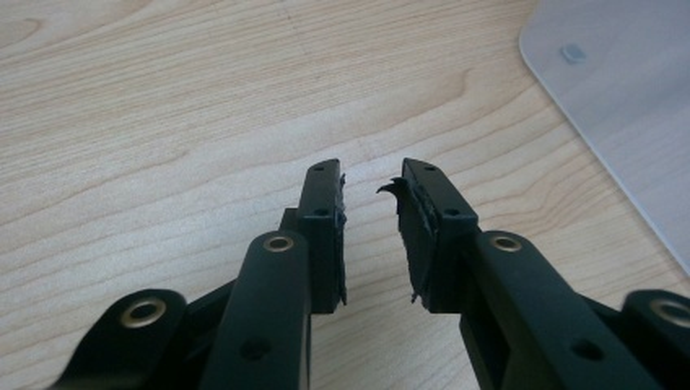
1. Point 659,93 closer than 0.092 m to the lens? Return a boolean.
False
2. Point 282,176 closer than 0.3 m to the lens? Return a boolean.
True
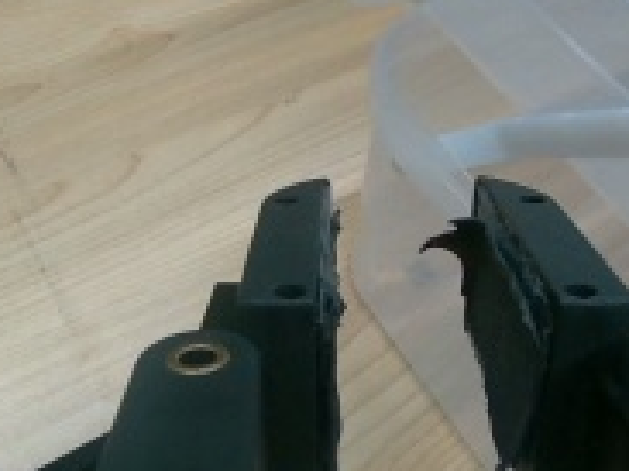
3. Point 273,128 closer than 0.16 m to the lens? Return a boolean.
False
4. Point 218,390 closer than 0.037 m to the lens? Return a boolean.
False
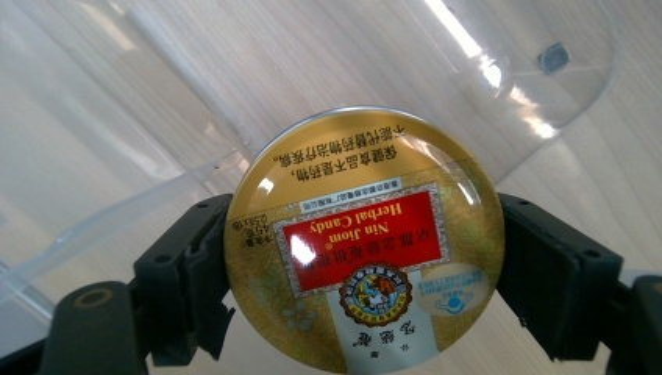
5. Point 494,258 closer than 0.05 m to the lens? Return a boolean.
False
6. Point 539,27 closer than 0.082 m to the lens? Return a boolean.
False
